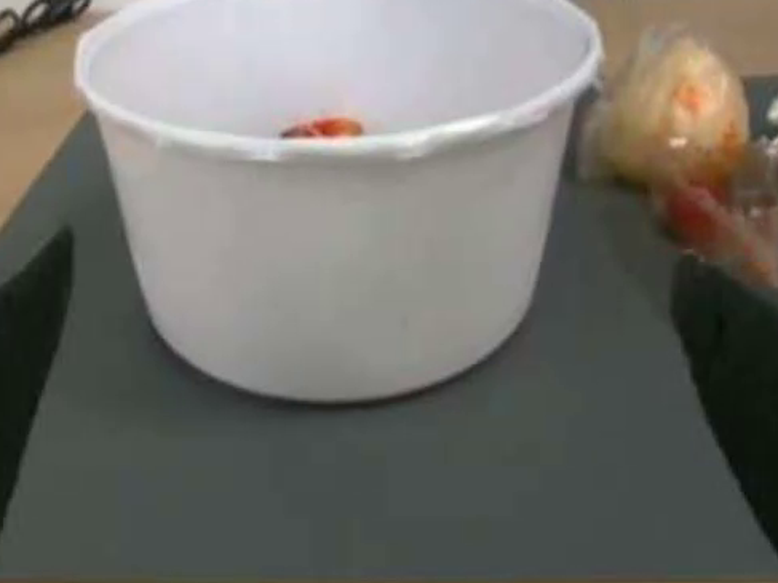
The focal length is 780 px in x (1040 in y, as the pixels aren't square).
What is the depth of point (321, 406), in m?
0.307
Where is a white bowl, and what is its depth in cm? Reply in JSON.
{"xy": [312, 269], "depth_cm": 27.0}
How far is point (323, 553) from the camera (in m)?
0.256
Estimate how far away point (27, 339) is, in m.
0.109
